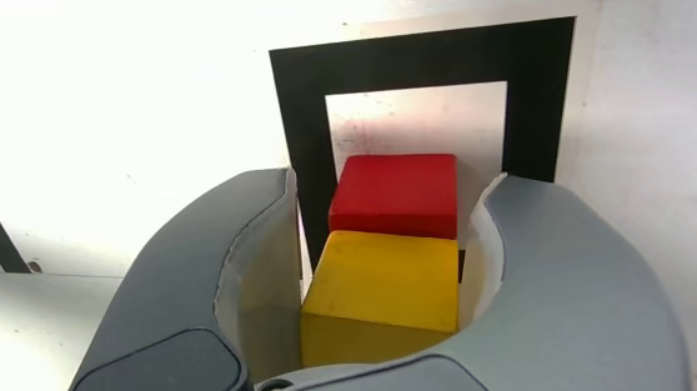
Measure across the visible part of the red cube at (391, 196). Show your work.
Physical size ≈ 4.0 cm
Opposite edges: (334, 196), (456, 196)
Size in the image = 456 - 334 = 122 px
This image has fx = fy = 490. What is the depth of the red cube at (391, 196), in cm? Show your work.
Depth = focal length × physical size / size in the image = 490 × 4.0 / 122 = 16.1 cm
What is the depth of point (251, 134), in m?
0.194
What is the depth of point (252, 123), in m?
0.190
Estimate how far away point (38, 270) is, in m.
0.278
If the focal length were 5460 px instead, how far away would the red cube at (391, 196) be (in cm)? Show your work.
Depth = focal length × physical size / size in the image = 5460 × 4.0 / 122 = 179.0 cm
